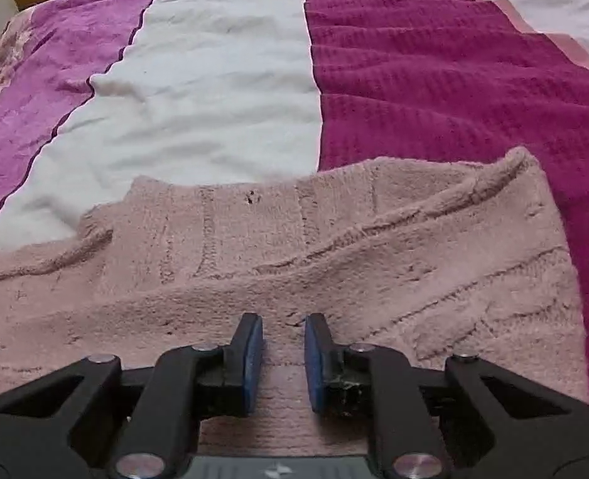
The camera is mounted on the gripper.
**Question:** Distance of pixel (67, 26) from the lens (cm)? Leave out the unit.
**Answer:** 79.9

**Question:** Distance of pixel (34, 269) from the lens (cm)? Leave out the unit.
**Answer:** 25.1

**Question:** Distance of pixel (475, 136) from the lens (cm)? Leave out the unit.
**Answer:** 22.1

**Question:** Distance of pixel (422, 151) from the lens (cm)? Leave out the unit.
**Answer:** 22.9

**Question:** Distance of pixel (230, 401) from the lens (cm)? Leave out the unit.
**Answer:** 9.2

